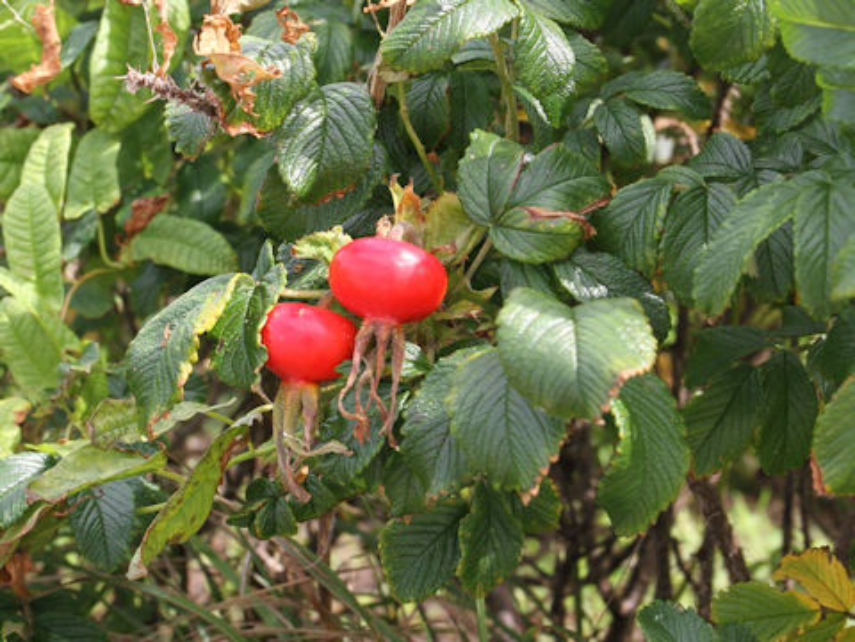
**How far is the leaf stem at pixel x=415, y=139 located from the round red fruit at pixel x=387, y=280 in cm? Leave out the unit.**
6.7

**How far should the jaws open to grab the green leaf at pixel x=572, y=350 in cm? Leave out the unit.**
3.0

**How long is the round red fruit at pixel x=387, y=280, as best you can tell in cm? Leave out the unit.**
2.4

**gripper aperture needed for the leaf stem at pixel x=415, y=139 in cm? Leave out the unit.**
0.2

**Looking at this photo, is the green leaf at pixel x=572, y=350 or the leaf stem at pixel x=415, y=139 farther from where the picture was taken?**
leaf stem

